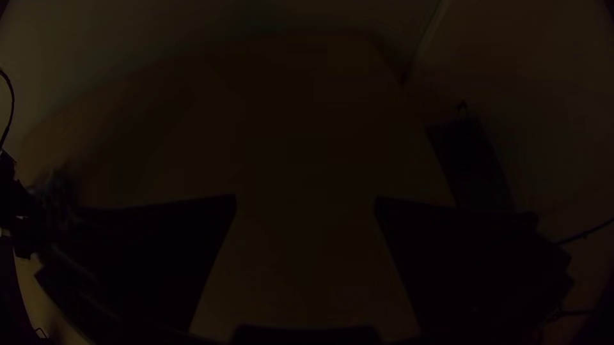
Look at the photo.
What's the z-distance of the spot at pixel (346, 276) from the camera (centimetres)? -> 21 centimetres.
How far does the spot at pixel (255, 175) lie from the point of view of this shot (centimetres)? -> 27 centimetres.
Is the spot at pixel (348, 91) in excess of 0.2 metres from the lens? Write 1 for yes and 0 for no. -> 1
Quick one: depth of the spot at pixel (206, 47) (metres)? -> 0.38 metres.
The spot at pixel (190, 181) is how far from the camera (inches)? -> 10 inches.
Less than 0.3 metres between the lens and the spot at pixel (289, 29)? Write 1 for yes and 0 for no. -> 0
